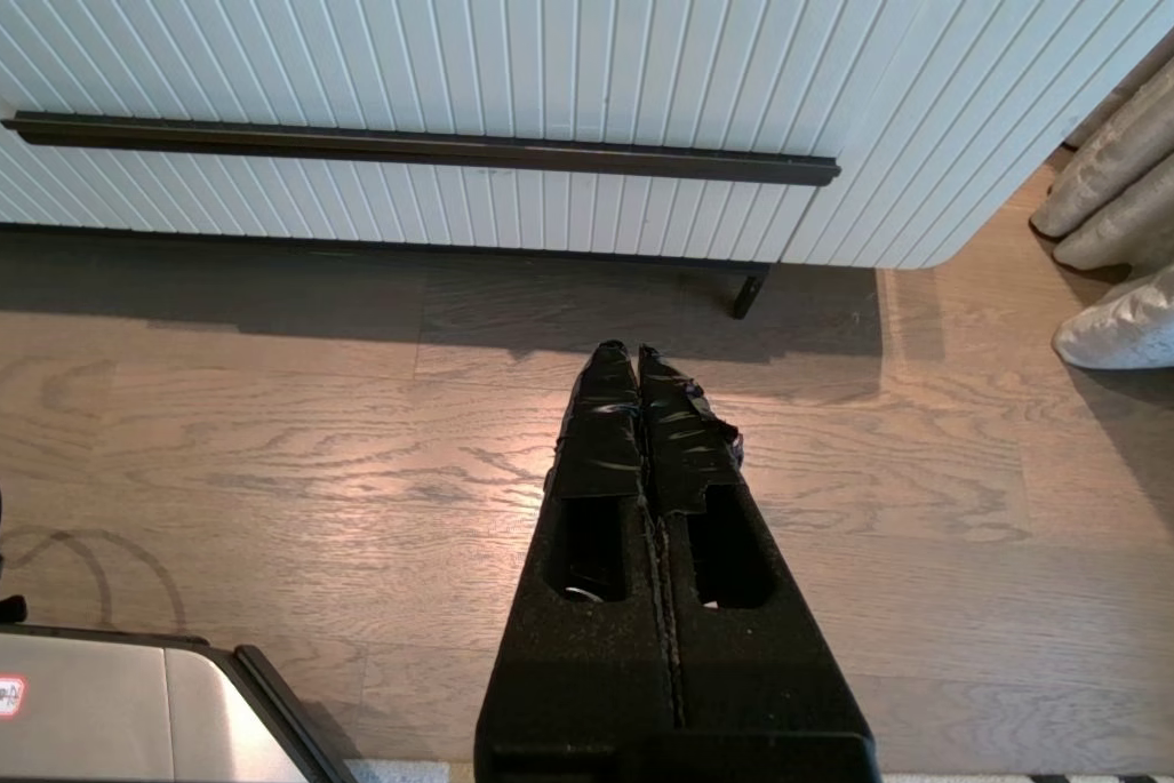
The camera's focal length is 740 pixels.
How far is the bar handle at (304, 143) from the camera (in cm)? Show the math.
True size: about 59.9 cm
Edges: (4, 127), (840, 172)
Size in pixels = sqrt((840 - 4)^2 + (172 - 127)^2) = 837 px
Distance = focal length * true size / size in pixels = 740 * 59.9 / 837 = 53.0 cm
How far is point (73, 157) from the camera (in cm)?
57.6
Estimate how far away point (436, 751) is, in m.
0.633
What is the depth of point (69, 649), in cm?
42.1
